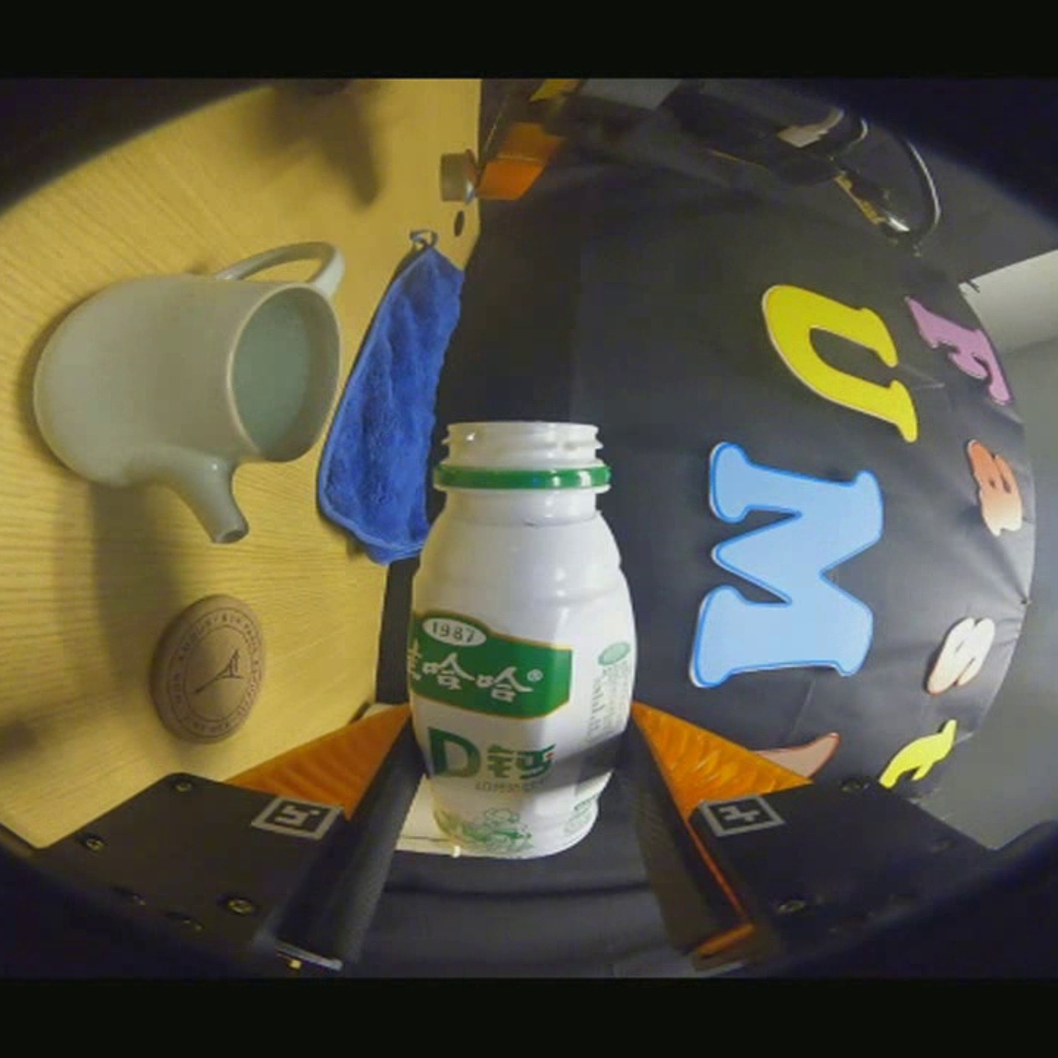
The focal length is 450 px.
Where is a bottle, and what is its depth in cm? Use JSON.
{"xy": [520, 647], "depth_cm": 9.2}
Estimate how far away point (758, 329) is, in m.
0.445
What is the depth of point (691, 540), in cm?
48.8
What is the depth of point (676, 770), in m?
0.094
